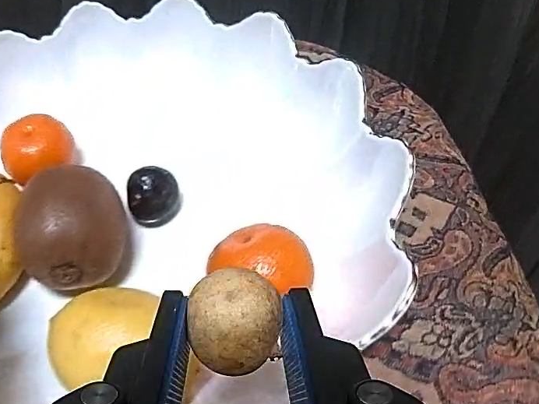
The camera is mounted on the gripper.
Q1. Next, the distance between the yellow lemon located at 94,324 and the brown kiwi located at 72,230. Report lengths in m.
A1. 0.052

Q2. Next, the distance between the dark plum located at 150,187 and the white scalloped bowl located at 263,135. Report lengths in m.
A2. 0.072

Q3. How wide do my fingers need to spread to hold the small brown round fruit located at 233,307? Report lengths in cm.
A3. 2.1

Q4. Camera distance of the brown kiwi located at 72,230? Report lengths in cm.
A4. 20.1

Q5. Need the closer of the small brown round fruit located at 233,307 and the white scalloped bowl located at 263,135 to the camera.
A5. small brown round fruit

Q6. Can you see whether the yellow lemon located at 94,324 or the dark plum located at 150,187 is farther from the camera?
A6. dark plum

